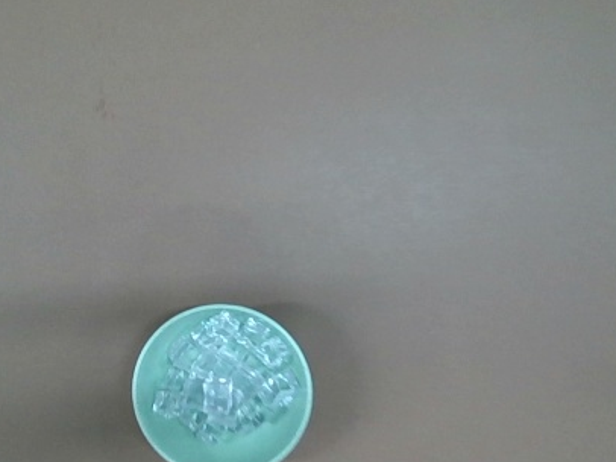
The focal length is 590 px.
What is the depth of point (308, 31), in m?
0.46
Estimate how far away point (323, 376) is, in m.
0.49
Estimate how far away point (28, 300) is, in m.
0.48
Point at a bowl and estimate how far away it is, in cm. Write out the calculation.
Location: (240, 458)
Edges: (132, 392), (311, 392)
Size in pixels = 311 − 132 = 179 px
Physical size ≈ 13.5 cm
Distance from the camera = focal length × physical size / size in pixels = 590 × 13.5 / 179 = 44.5 cm
